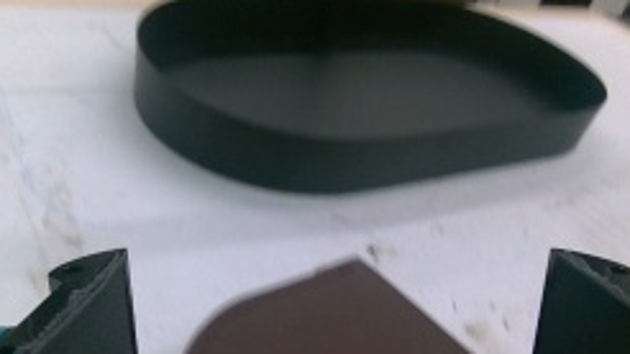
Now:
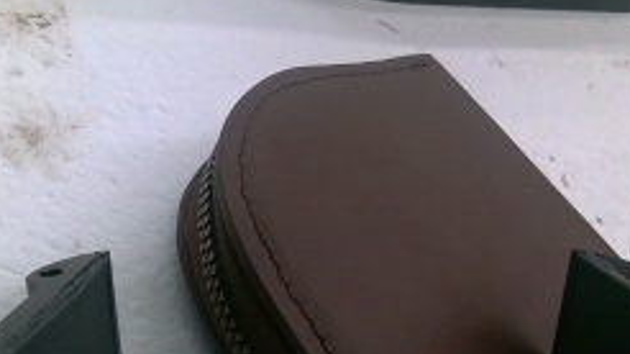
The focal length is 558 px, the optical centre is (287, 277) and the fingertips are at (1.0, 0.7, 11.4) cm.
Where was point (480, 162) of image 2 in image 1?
[410, 340]
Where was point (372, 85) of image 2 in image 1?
[307, 296]
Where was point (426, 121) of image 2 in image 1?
[362, 314]
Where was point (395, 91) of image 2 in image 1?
[328, 297]
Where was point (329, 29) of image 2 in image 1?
[291, 232]
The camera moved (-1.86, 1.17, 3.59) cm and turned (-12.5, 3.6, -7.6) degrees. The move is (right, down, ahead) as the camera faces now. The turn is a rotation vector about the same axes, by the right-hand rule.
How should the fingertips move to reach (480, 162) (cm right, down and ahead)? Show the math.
In image 1: (410, 340)
Lens distortion: small
With the camera's turn undone = (410, 340) rotated by (12.5, -3.6, 7.6) degrees = (372, 231)
Shift in x = 372 - 480 = -108 px
Pixels from centre = 372 - 287 = 85 px
Depth = (focal length × move right - pixels from centre × move ahead) / shift = (558 × (-1.86) - 85 × 3.59) / (-108) = (-1037.88 - 305.15) / (-108) = -1343.03 / (-108) = 12.4 cm
Right of the camera = (x - centre x) × depth / focal length = (480 - 287) × 12.4 / 558 = 4.3 cm
Down from the camera = (y - centre y) × depth / focal length = (162 - 277) × 12.4 / 558 = -2.6 cm
From the fingertips = (right, down, depth) - fingertips = (4.3, -2.6, 12.4) - (1.0, 0.7, 11.4) = (3.3, -3.3, 1.0) cm
Between the fingers? no
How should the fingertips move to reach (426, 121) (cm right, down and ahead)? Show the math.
In image 1: (362, 314)
Lens distortion: small
With the camera's turn undone = (362, 314) rotated by (12.5, -3.6, 7.6) degrees = (330, 199)
Shift in x = 330 - 426 = -96 px
Pixels from centre = 330 - 287 = 43 px
Depth = (focal length × move right - pixels from centre × move ahead) / shift = (558 × (-1.86) - 43 × 3.59) / (-96) = (-1037.88 - 154.37) / (-96) = -1192.25 / (-96) = 12.4 cm
Right of the camera = (x - centre x) × depth / focal length = (426 - 287) × 12.4 / 558 = 3.1 cm
Down from the camera = (y - centre y) × depth / focal length = (121 - 277) × 12.4 / 558 = -3.5 cm
From the fingertips = (right, down, depth) - fingertips = (3.1, -3.5, 12.4) - (1.0, 0.7, 11.4) = (2.1, -4.2, 1.0) cm
Between the fingers? no
